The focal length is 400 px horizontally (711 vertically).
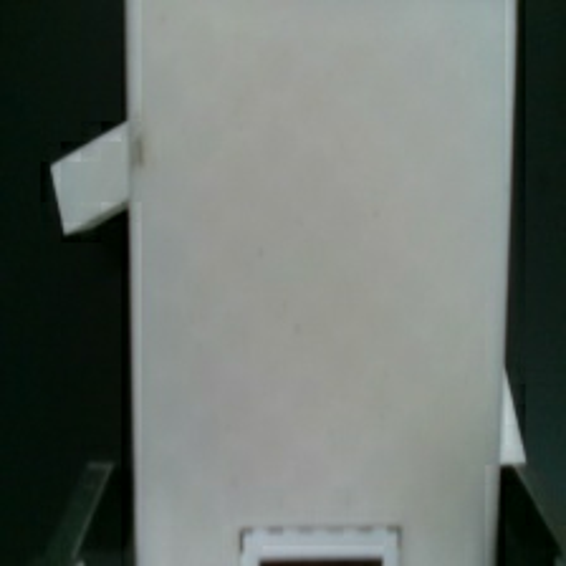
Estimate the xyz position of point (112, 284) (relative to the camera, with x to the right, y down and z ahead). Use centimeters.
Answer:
(-10.2, 0.2, 23.3)

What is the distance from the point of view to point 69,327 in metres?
0.23

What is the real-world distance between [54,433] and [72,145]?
0.10 metres

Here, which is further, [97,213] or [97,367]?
[97,367]

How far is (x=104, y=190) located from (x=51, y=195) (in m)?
0.05

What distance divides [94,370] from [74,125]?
0.08m

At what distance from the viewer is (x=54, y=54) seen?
0.22 m

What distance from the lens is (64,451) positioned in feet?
0.79

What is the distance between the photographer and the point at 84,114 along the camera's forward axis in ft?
0.74

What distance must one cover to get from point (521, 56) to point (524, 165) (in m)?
0.03

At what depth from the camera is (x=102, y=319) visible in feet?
0.77

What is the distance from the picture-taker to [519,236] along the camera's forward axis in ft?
0.75

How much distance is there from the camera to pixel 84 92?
0.22m

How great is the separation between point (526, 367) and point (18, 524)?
1.016 ft

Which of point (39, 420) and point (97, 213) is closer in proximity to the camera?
point (97, 213)

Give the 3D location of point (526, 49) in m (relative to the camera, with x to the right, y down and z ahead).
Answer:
(0.132, -0.071, 0.221)

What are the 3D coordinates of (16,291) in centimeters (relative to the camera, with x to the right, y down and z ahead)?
(-15.8, 0.4, 23.3)

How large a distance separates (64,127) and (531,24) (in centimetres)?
26.2

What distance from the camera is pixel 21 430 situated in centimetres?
24.0

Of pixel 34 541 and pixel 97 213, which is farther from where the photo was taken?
pixel 34 541

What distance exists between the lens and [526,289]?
23.1 centimetres
